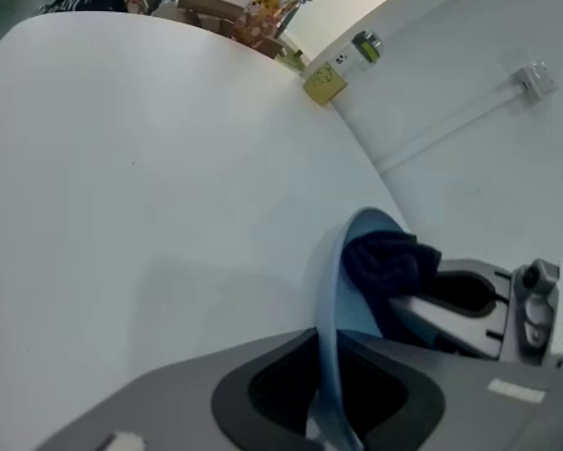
(1) Give me the direct distance from the surface at [487, 260] to the surface at [165, 351].
Solution: My estimate is 0.676 metres.
(2) Is the surface at [386, 208] more distant from the camera than 0.2 metres?
Solution: Yes
(3) Estimate the real-world distance between the surface at [386, 208] and the surface at [433, 84].
Solution: approx 0.350 metres
(4) Next, the distance between the surface at [233, 195] and the surface at [447, 217].
Solution: It comes to 0.529 metres.
